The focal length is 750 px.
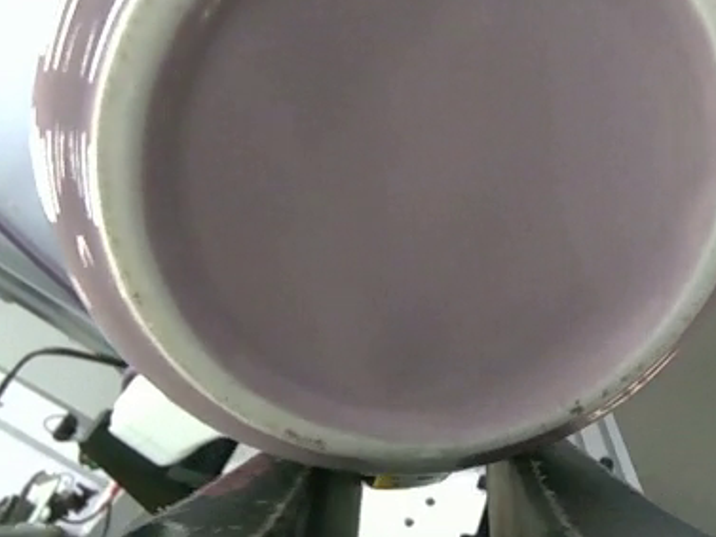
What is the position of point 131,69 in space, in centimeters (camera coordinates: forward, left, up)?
(6.9, 2.0, 1.8)

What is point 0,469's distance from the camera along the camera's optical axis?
336.3 centimetres

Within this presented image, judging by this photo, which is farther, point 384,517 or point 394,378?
point 384,517

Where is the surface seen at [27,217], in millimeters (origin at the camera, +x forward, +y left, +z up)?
(760, 316, 49)

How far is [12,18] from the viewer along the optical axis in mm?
670

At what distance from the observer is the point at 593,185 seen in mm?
78

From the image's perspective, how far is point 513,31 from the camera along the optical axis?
2.78 inches

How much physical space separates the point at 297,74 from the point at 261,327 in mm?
28

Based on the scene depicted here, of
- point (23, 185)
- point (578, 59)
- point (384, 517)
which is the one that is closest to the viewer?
point (578, 59)

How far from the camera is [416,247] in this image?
8.4 centimetres

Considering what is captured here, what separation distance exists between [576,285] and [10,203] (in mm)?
762

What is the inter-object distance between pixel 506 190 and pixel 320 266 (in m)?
0.022

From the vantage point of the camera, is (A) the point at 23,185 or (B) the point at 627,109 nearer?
(B) the point at 627,109

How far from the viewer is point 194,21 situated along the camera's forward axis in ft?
0.225

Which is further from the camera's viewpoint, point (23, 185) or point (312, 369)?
point (23, 185)

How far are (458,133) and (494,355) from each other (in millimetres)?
28

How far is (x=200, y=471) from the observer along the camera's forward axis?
0.545 m

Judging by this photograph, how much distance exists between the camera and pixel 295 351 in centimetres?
8.6

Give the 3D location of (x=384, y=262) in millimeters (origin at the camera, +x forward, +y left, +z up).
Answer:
(84, -3, 1)

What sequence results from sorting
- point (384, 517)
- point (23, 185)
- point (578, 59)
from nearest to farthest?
1. point (578, 59)
2. point (384, 517)
3. point (23, 185)

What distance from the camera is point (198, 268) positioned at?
0.081 meters

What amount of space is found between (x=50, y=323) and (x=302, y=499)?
2.526 ft

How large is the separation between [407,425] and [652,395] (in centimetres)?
63.7
